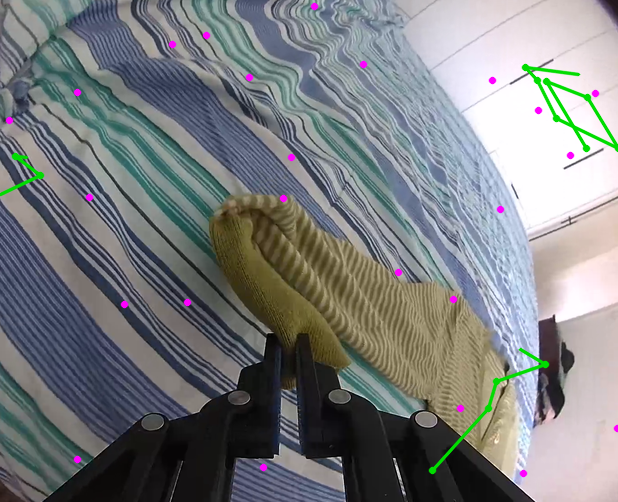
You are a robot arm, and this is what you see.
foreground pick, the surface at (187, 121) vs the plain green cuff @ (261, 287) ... plain green cuff @ (261, 287)
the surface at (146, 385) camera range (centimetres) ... 11.0
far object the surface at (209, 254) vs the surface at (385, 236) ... surface at (385, 236)
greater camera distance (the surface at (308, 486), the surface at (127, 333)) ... surface at (308, 486)
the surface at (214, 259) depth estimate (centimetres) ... 16.0
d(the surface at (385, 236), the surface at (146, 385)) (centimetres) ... 25.1
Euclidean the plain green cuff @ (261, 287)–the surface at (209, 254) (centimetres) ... 5.4
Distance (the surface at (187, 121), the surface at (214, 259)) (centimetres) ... 11.1
